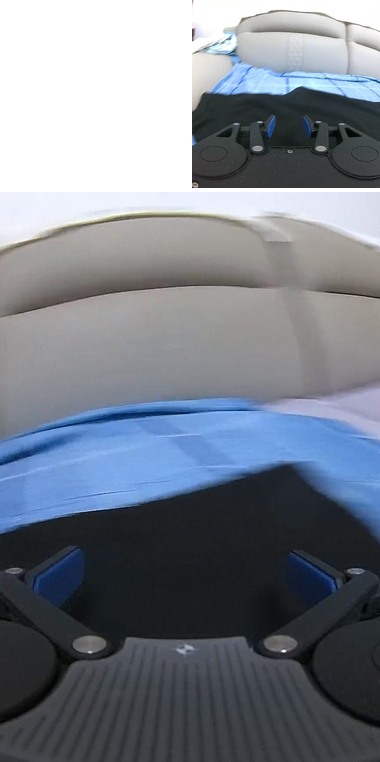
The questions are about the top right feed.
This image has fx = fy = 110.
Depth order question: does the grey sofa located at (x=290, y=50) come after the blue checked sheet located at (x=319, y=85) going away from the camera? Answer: Yes.
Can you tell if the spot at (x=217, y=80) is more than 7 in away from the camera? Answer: Yes.
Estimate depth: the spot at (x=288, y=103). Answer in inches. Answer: 10.8 in.
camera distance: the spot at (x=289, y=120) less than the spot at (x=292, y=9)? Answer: Yes.
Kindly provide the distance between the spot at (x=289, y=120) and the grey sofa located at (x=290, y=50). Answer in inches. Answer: 15.4 in.
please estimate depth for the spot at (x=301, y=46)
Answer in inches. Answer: 19.9 in.
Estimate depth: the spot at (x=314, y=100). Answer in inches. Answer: 11.6 in.
